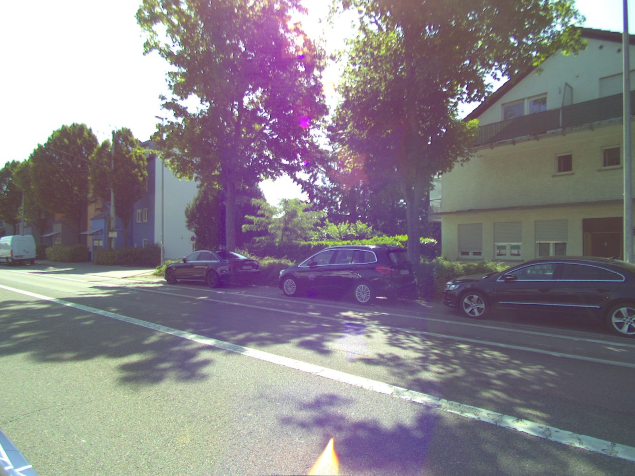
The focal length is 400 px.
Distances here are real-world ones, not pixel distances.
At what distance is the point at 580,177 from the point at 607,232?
233 centimetres

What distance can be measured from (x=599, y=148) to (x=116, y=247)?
35.8 metres

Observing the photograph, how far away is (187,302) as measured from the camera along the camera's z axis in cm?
1071

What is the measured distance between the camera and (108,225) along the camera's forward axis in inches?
1233

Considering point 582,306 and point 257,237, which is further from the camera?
point 257,237

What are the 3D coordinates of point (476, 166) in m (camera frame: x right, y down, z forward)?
(7.77, -3.41, 19.61)

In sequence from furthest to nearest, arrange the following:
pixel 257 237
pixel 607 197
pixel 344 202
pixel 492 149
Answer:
pixel 344 202, pixel 257 237, pixel 492 149, pixel 607 197

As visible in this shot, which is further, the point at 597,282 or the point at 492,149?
the point at 492,149

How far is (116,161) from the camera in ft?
102

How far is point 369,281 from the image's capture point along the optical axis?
10.6 m

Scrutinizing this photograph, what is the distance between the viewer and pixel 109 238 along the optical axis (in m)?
31.3

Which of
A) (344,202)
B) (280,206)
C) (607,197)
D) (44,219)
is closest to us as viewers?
(607,197)

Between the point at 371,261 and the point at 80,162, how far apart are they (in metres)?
36.5

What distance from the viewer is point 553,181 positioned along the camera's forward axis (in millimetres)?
17134

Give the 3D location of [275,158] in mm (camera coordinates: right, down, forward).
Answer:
(-2061, -3769, 19277)

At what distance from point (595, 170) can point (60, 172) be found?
40.3 meters

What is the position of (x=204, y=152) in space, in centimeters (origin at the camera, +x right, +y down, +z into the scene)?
(-482, -355, 1681)

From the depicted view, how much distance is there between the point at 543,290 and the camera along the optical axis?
8049 mm

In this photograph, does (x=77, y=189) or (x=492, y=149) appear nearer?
(x=492, y=149)

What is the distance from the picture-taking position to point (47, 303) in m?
9.85

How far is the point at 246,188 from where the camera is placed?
22.3 m

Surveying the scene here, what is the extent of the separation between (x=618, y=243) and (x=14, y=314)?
19401 mm

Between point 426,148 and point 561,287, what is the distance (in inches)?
228
